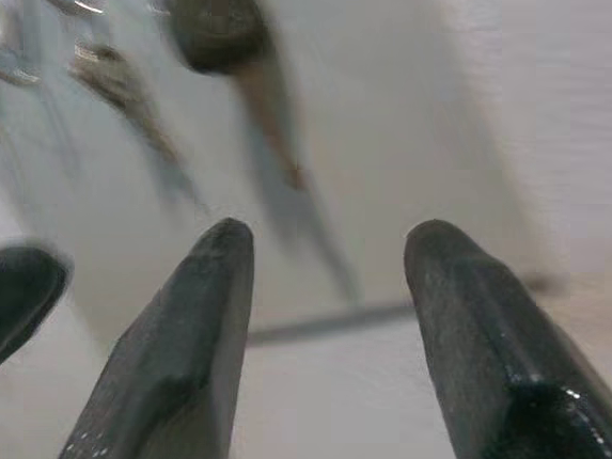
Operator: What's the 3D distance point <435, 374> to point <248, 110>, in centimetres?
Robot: It comes to 9.9 cm.
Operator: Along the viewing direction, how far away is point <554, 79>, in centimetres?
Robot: Roughly 10.6 cm from the viewpoint.
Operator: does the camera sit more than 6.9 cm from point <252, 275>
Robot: yes
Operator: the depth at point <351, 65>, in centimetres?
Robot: The camera is 12.2 cm from point <351, 65>.
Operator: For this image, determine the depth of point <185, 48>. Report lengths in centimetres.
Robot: Somewhere near 12.1 cm.
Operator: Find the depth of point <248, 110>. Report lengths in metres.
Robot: 0.142 m from the camera.
